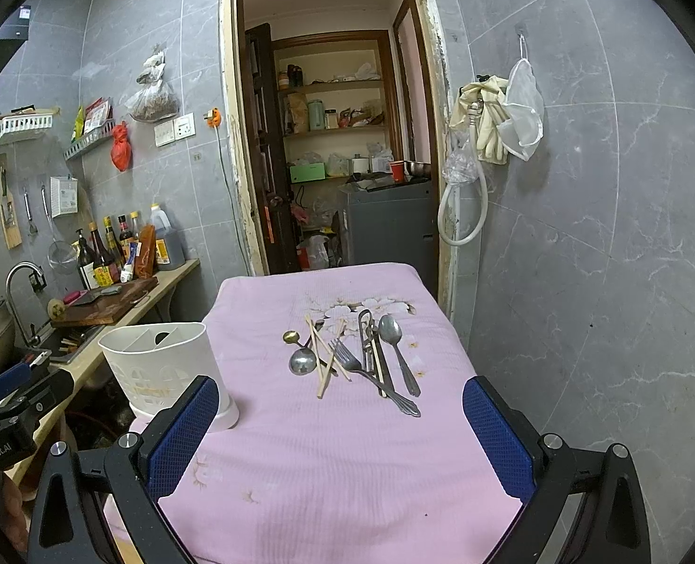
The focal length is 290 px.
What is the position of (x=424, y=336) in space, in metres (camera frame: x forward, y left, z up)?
(0.456, -0.127, -0.089)

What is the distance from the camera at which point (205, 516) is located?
17.3 cm

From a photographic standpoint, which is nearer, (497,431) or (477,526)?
(497,431)

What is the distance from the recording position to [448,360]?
15.66 inches

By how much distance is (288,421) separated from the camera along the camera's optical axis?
319 mm

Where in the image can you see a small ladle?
(302, 360)

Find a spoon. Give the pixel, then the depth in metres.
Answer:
[394, 345], 0.443 metres

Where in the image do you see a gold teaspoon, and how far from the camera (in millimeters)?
(291,336), 492 millimeters

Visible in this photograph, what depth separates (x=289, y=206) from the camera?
180.6 centimetres

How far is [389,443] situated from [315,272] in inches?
20.23

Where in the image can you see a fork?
(374, 376)

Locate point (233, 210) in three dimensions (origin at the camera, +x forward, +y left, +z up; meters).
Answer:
(0.942, 0.400, 0.256)

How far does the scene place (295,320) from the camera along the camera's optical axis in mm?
550

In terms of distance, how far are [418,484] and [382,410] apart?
0.112 m

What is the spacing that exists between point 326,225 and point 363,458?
1.991m

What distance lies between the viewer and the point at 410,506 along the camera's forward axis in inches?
7.96

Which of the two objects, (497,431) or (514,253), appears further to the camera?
(514,253)

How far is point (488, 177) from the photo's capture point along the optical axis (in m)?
0.792

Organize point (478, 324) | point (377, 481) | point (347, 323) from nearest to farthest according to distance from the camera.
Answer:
point (377, 481)
point (347, 323)
point (478, 324)

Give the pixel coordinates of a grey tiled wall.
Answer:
(594, 284)

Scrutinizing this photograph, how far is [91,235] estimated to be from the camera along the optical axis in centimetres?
74.0

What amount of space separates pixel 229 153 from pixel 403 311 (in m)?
0.780
